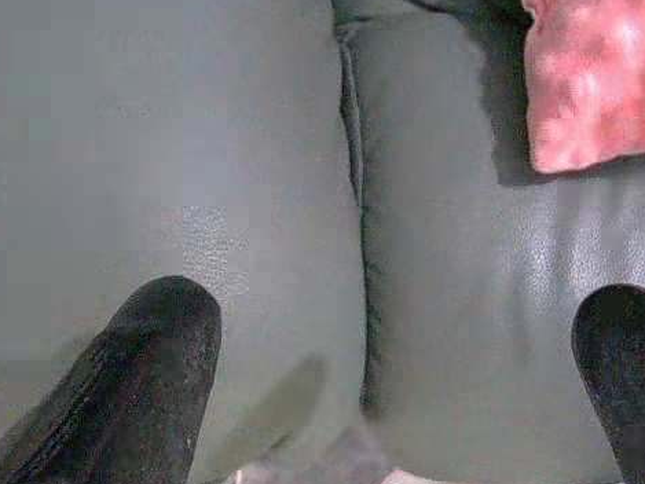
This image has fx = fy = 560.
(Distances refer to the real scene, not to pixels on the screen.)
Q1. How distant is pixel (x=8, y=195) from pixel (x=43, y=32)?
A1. 4.7 centimeters.

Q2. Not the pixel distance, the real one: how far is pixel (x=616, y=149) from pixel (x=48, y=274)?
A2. 19.6 centimeters.

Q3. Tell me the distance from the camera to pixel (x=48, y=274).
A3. 15.6 centimeters.

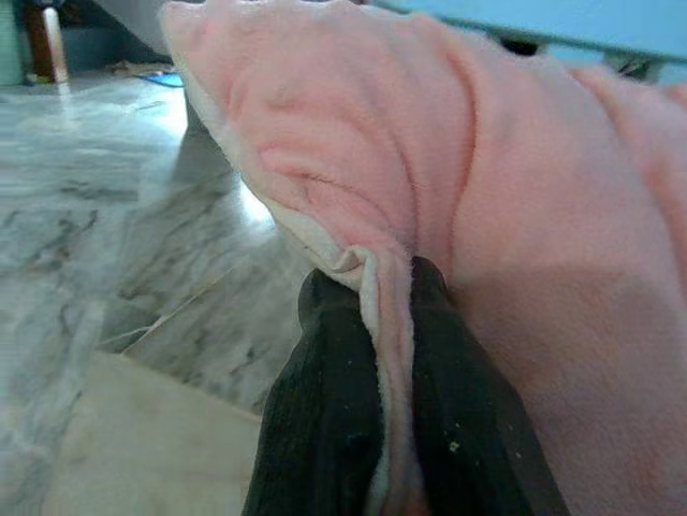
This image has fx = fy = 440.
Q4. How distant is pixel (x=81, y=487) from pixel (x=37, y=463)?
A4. 6.1 centimeters.

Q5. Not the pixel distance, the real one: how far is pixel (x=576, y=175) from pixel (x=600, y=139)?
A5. 1.6 centimeters.

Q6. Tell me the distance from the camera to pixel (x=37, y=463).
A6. 46.8 centimeters.

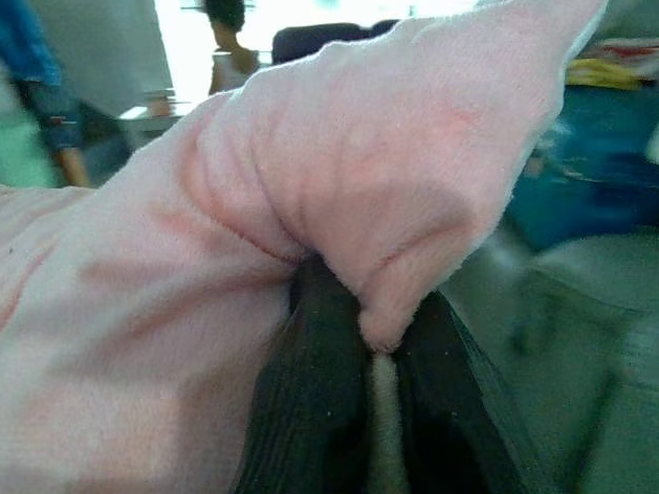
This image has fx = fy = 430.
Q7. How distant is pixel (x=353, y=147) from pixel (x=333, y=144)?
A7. 0.5 centimeters.

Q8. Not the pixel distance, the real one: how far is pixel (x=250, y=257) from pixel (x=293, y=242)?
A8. 1.0 centimeters.

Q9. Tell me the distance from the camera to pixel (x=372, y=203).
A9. 7.4 centimeters.

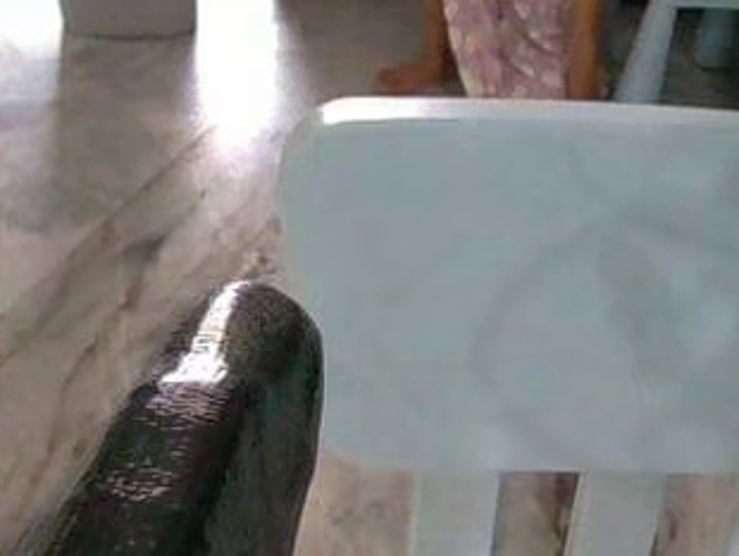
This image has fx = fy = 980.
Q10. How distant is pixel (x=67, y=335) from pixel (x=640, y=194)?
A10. 89.4 centimeters.

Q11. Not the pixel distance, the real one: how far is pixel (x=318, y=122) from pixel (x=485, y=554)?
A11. 25.5 centimeters.

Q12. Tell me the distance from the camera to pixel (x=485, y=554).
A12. 51.9 centimeters.

